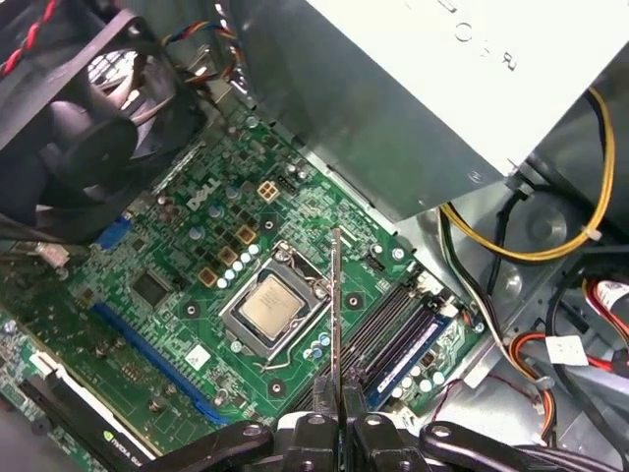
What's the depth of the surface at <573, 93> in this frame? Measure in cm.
It's about 12.2 cm away.

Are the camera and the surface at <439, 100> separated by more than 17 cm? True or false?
false

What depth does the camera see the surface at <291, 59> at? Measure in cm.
The camera is 17.0 cm from the surface at <291, 59>.

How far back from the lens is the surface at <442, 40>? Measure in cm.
The surface at <442, 40> sits about 12.2 cm away.

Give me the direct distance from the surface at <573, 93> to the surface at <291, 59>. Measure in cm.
Straight line: 10.9 cm.

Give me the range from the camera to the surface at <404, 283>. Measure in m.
Approximately 0.252 m.

